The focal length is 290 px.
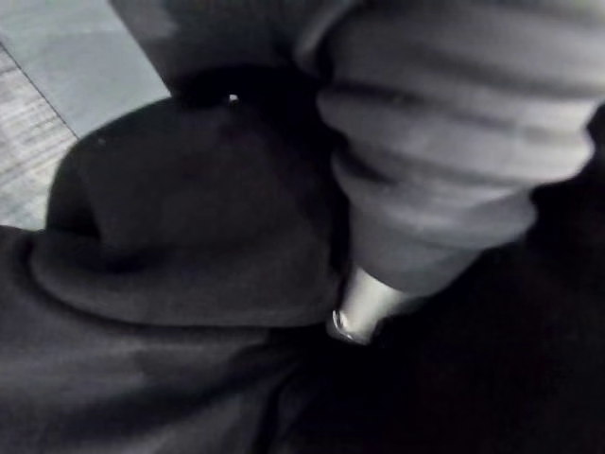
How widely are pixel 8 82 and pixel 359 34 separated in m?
0.715

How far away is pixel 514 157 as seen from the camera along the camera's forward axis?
0.084 meters

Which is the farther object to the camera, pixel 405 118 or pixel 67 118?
pixel 67 118

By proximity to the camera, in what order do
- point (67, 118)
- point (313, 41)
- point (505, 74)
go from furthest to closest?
1. point (67, 118)
2. point (505, 74)
3. point (313, 41)

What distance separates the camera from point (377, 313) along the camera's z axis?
70 millimetres

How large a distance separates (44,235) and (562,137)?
0.475 feet

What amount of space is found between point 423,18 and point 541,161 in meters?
0.052

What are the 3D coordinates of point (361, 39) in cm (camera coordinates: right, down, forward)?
(1.5, -5.8, 8.5)

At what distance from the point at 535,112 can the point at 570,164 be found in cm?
2.1

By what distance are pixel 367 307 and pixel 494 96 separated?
6.7 cm

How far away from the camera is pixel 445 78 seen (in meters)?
0.079

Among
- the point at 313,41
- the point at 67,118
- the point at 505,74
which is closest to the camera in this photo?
the point at 313,41

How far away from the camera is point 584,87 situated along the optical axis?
0.072 meters

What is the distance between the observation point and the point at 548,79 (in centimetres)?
7.2

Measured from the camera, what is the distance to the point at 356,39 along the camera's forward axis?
3.36 inches

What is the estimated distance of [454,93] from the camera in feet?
0.264

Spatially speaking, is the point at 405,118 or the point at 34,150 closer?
the point at 405,118

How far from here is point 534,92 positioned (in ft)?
0.245

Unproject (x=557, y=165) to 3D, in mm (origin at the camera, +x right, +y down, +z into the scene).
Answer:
(72, -21, 84)

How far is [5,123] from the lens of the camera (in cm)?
50.6

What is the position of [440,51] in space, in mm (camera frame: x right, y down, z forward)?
(35, -49, 76)

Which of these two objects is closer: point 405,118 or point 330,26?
point 330,26

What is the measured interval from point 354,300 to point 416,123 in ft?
0.188
